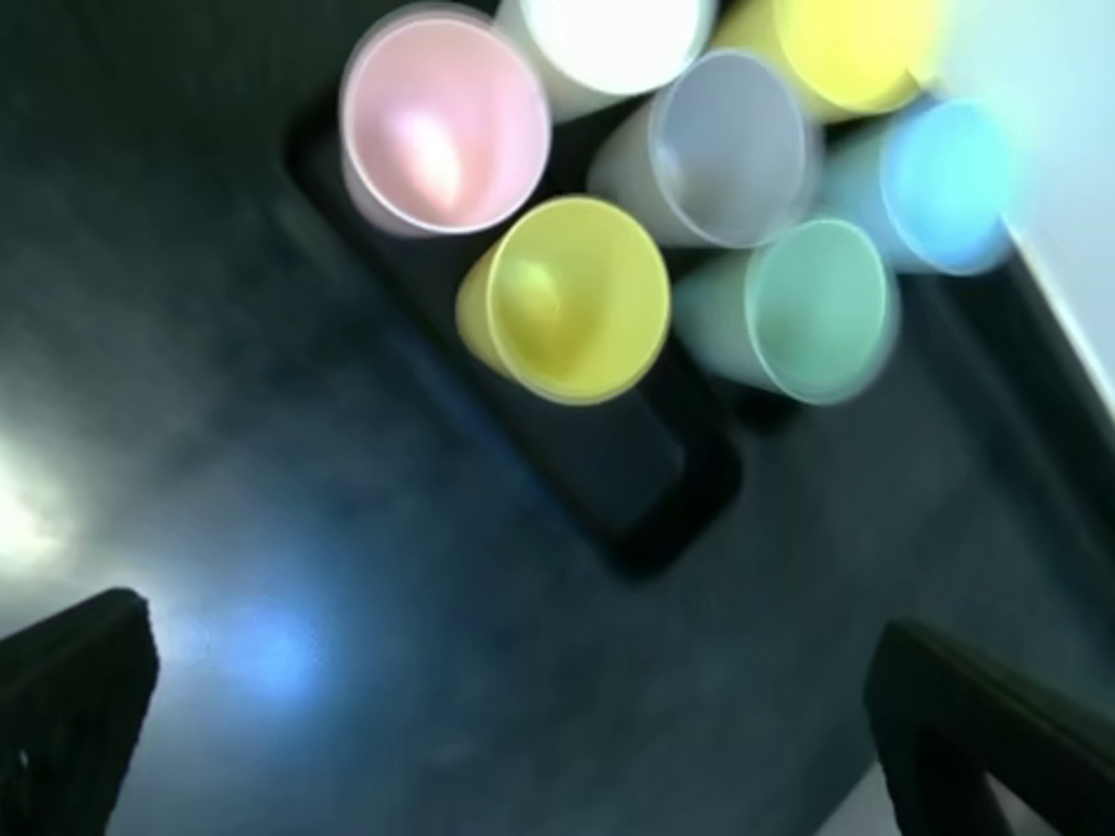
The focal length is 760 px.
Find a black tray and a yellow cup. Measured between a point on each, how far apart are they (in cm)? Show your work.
Black tray: at (635, 456), depth ≈ 40.2 cm
Yellow cup: at (563, 298), depth ≈ 34.3 cm
Offset in the image plane ≈ 8.7 cm
Depth offset = 40.2 - 34.3 = 5.9 cm
Total distance = √(offset in the image plane² + depth offset²) = √(8.7² + 5.9²) = 10.5 cm
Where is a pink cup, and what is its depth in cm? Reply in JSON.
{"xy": [444, 119], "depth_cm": 32.0}
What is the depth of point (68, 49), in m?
0.312
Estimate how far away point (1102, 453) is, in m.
0.453
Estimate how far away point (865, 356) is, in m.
0.334
